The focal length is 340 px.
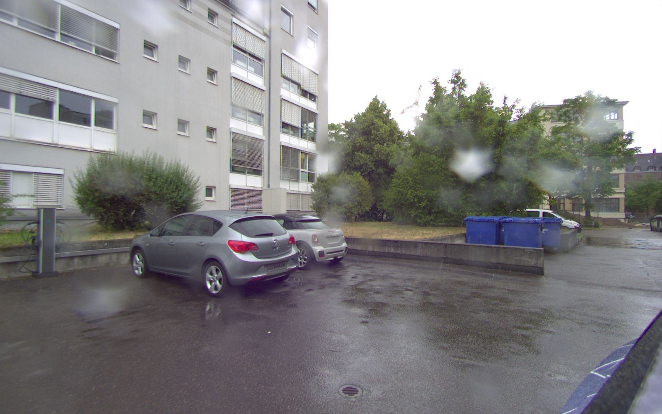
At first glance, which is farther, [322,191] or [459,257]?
[322,191]

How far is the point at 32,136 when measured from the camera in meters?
12.1

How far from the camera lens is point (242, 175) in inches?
798

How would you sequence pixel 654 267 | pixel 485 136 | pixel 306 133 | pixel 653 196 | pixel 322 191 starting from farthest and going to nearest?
pixel 653 196 > pixel 306 133 > pixel 322 191 > pixel 485 136 > pixel 654 267

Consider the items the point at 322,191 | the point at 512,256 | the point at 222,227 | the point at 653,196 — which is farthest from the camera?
the point at 653,196

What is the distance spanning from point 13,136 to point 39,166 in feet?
3.77

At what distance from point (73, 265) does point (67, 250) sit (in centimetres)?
38

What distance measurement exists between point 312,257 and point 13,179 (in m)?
10.9

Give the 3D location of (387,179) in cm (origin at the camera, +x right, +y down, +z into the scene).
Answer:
(619, -235, 3485)

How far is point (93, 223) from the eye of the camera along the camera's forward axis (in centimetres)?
1275

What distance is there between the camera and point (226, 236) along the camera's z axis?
6036 mm

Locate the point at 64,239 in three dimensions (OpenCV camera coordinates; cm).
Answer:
(-659, 90, 863)

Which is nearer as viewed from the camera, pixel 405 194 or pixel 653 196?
pixel 405 194

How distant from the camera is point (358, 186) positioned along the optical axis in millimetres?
21364

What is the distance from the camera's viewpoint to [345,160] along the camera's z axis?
3601 centimetres

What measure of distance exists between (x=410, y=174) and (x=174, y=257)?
14.1 meters

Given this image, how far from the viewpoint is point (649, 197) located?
7106cm

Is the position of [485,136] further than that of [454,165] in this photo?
No

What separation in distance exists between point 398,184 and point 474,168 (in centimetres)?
401

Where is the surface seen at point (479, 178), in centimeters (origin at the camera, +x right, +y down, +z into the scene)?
(733, -115, 1644)

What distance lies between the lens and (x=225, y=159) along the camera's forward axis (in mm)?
19129

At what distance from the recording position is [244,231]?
19.9 feet

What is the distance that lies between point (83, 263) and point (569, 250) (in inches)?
636
